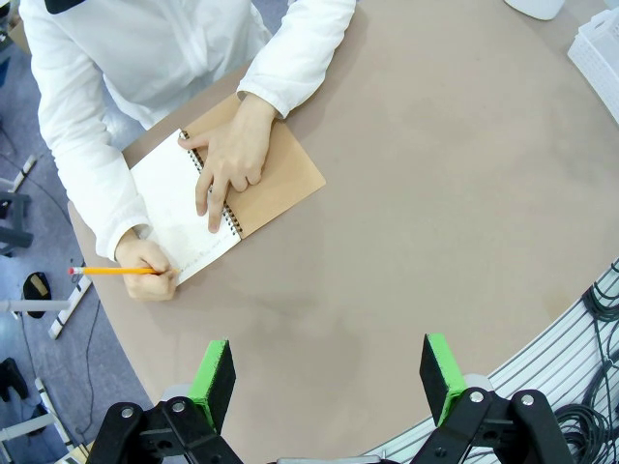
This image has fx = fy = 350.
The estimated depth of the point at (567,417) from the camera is 49.0 cm.
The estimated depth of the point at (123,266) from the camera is 45.0 cm.
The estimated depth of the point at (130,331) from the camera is 49.5 cm.
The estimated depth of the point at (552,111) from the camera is 43.9 cm.
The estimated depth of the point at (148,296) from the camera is 44.7 cm.
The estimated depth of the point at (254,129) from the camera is 44.3 cm.
